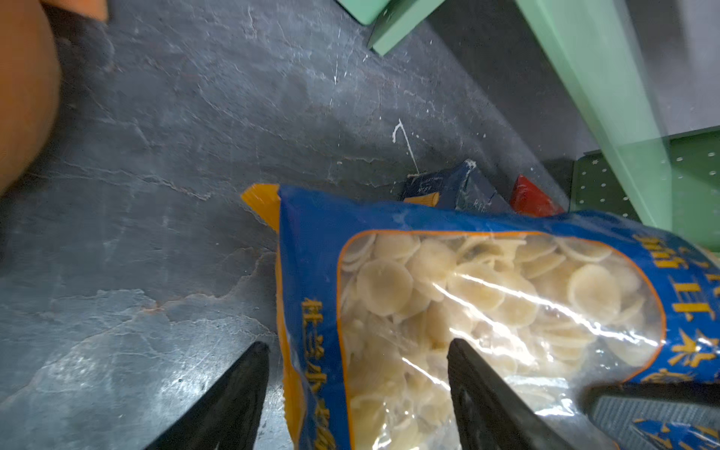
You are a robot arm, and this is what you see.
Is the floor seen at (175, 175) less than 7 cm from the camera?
No.
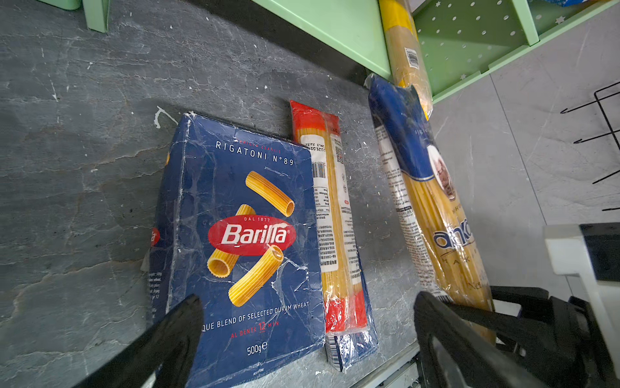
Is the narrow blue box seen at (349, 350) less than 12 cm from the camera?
No.
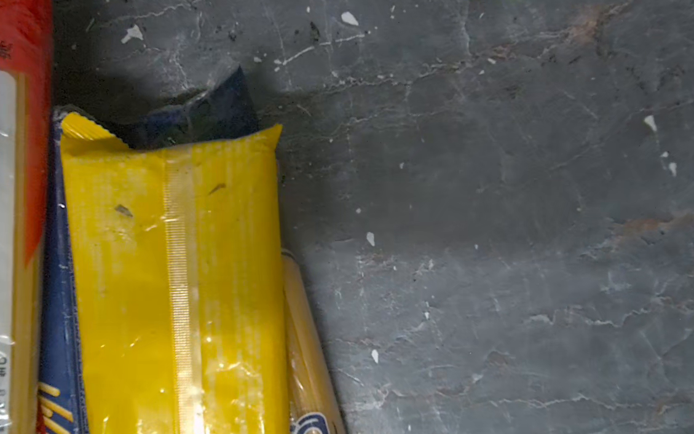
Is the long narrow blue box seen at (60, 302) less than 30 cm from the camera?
Yes.
